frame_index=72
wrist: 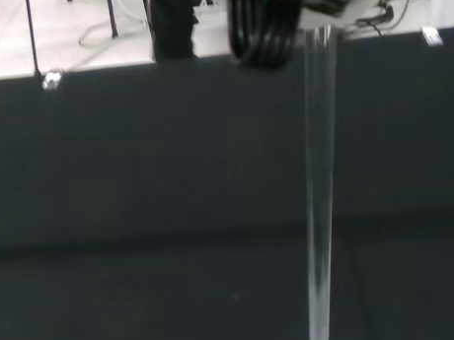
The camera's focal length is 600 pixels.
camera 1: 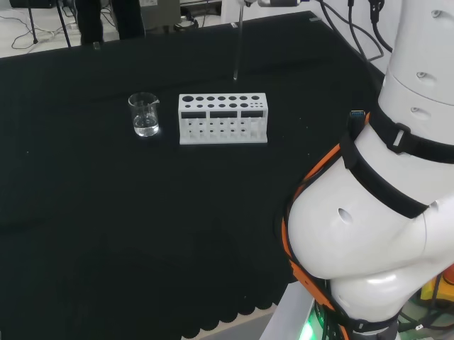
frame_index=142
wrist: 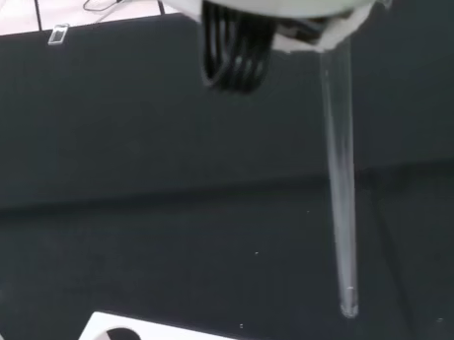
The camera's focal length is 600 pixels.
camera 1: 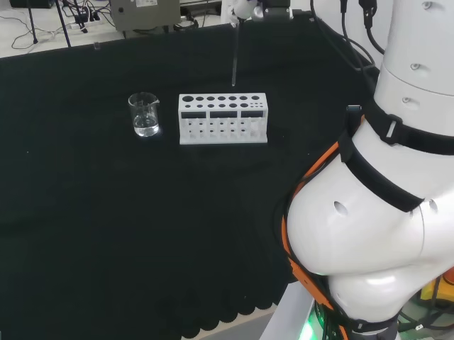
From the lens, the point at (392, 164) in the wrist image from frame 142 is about 53.1 cm away.
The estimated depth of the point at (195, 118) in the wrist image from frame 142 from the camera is 61.9 cm.
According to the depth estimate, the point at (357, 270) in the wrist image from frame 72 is 50.5 cm from the camera.
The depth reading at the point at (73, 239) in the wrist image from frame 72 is 57.3 cm.
